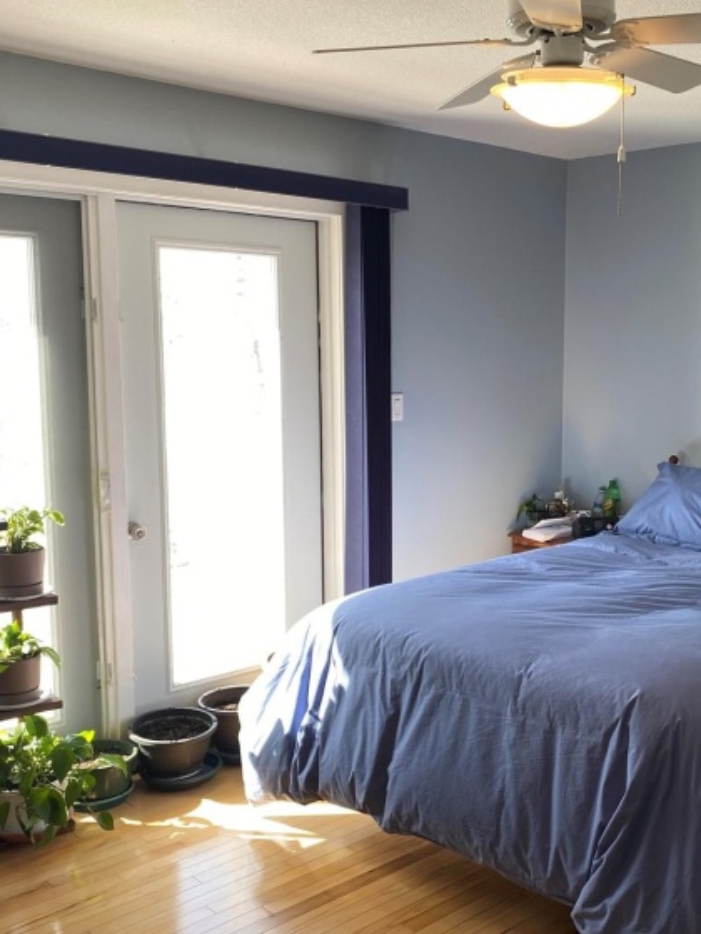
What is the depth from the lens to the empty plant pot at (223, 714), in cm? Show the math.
Opposite edges: (226, 685), (226, 756)
Actual size across the view ≈ 25.8 cm
Size in pixels = 756 - 685 = 71 px
Focal length ≈ 1050 px
Distance from the camera = focal length * actual size / size in pixels = 1050 * 25.8 / 71 = 381.5 cm
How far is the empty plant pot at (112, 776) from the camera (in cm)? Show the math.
Opposite edges: (109, 738), (109, 799)
Actual size across the view ≈ 20.1 cm
Size in pixels = 799 - 738 = 61 px
Distance from the camera = focal length * actual size / size in pixels = 1050 * 20.1 / 61 = 346.0 cm
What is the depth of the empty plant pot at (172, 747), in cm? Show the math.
Opposite edges: (127, 731), (215, 731)
Actual size across the view ≈ 30.8 cm
Size in pixels = 215 - 127 = 88 px
Distance from the camera = focal length * actual size / size in pixels = 1050 * 30.8 / 88 = 367.5 cm
